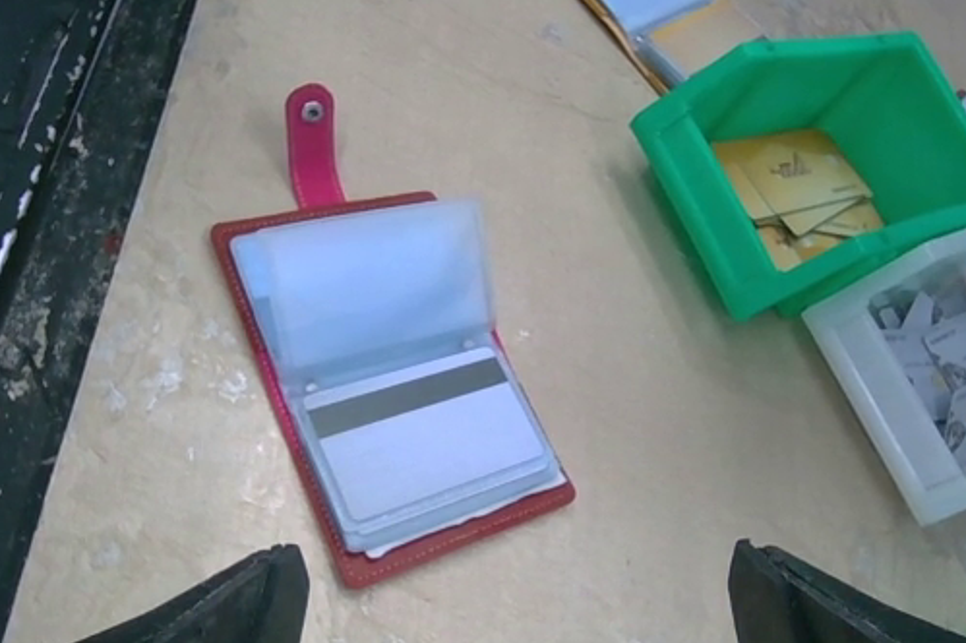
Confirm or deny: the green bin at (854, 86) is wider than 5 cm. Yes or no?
yes
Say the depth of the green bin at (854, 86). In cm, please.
48.6 cm
